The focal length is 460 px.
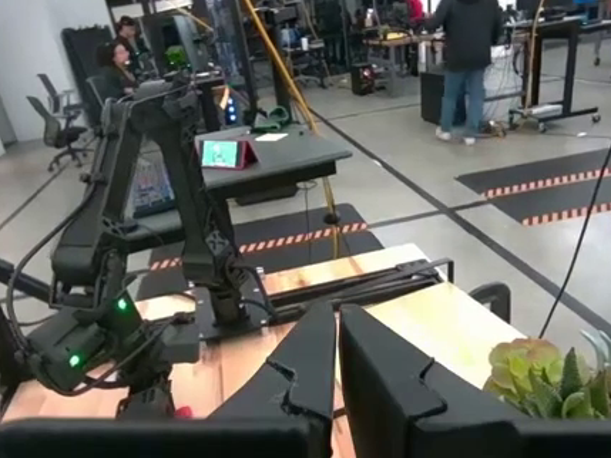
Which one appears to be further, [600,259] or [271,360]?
[600,259]

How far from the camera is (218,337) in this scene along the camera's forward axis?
2.549 feet

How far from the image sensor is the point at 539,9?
405.8 centimetres

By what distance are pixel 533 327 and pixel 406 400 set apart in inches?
84.86

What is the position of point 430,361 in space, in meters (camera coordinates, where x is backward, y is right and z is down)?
(-0.074, 0.020, 0.022)

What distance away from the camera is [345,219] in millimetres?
3144

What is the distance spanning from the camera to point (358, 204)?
3367 mm

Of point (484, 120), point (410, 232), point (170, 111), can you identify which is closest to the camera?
point (170, 111)

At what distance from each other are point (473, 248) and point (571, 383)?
8.048ft

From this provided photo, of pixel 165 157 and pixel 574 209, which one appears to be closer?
pixel 165 157

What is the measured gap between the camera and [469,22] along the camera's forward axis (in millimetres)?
3708

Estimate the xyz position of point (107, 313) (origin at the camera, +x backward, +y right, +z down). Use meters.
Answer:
(-0.516, -0.227, 0.097)

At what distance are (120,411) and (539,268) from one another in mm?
2301

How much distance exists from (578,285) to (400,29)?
432.5 cm

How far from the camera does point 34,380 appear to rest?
0.742 meters

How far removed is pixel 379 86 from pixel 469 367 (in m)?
6.447

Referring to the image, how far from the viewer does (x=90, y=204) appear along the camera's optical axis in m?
0.521

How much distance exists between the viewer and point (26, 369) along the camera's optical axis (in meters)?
0.742

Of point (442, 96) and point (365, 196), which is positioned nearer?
point (365, 196)

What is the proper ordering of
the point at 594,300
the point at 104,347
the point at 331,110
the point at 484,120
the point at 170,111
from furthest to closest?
the point at 331,110
the point at 484,120
the point at 594,300
the point at 170,111
the point at 104,347

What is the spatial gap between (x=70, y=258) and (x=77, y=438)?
0.523m

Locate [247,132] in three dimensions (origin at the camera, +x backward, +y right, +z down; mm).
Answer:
(-1512, -192, -314)

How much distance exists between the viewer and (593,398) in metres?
0.266
